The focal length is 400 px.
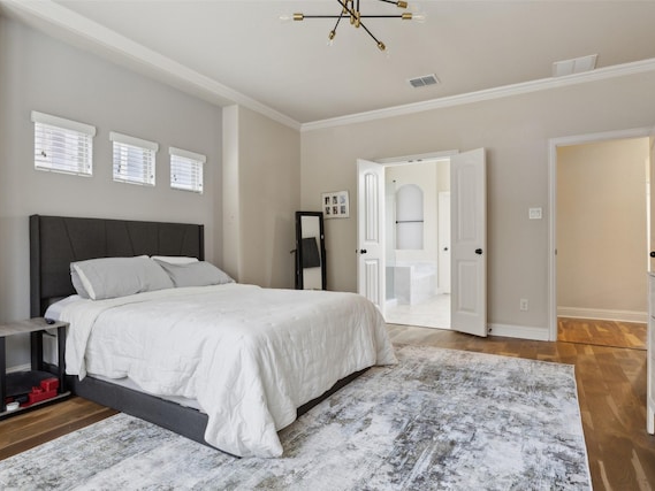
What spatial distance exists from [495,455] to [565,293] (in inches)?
171

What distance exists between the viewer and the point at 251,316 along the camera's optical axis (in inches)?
88.7

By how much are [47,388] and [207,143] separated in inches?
115

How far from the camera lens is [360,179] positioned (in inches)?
201

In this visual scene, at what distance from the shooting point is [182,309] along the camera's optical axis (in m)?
2.40

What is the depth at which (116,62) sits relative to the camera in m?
3.55

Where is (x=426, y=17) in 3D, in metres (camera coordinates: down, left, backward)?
(-1.72, -0.75, -3.01)

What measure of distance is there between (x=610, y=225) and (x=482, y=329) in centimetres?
245

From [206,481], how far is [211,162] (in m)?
3.60

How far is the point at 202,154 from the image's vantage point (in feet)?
14.6

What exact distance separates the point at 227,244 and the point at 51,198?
6.30ft

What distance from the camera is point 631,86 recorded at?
3866 millimetres

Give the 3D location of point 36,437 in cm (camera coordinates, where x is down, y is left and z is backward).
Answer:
(102, 155, -211)

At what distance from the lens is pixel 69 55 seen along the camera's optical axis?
127 inches

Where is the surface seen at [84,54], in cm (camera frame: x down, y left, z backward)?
(-160, 204, -333)

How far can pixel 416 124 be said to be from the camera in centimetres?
500

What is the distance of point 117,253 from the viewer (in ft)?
11.3

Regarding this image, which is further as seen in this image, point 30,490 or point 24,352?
point 24,352

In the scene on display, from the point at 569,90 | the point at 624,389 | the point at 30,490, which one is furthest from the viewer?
the point at 569,90

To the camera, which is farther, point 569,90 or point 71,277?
point 569,90

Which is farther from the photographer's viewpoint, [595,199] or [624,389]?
[595,199]

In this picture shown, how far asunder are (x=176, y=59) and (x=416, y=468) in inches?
150

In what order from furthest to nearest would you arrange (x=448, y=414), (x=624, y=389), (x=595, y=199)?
1. (x=595, y=199)
2. (x=624, y=389)
3. (x=448, y=414)
